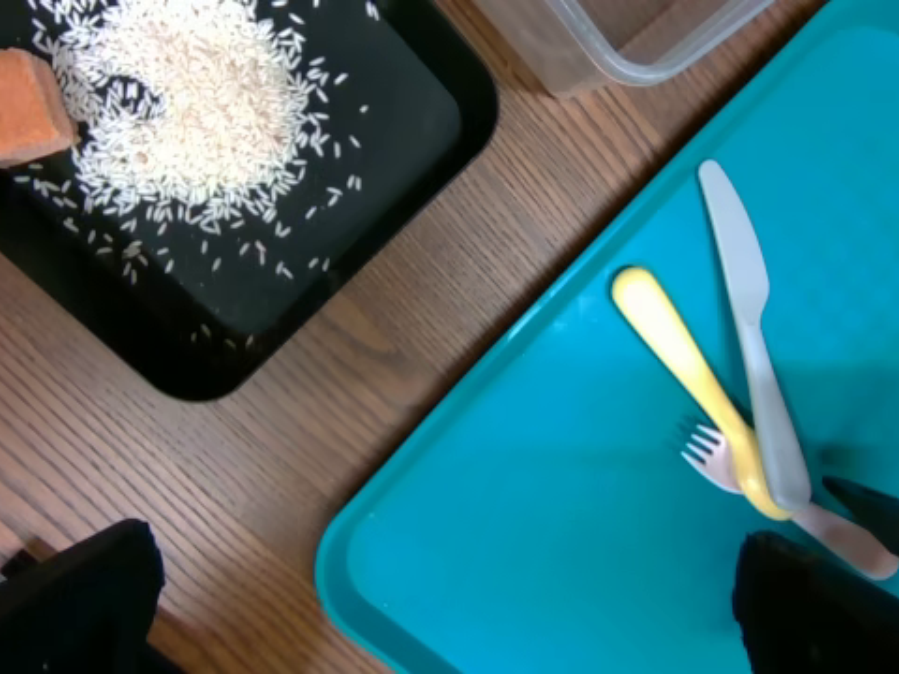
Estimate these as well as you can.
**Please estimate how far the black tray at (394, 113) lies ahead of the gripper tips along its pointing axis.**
218 millimetres along the approach axis.

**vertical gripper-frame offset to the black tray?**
That's 43 millimetres up, gripper frame.

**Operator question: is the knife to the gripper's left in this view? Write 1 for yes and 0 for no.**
0

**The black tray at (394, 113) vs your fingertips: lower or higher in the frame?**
The black tray at (394, 113) is higher in the frame.

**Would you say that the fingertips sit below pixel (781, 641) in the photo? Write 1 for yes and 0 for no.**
0.

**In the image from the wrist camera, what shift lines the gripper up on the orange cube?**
Shift it 171 millimetres left and 52 millimetres up.

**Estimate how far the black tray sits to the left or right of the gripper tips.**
Probably 25 millimetres left.

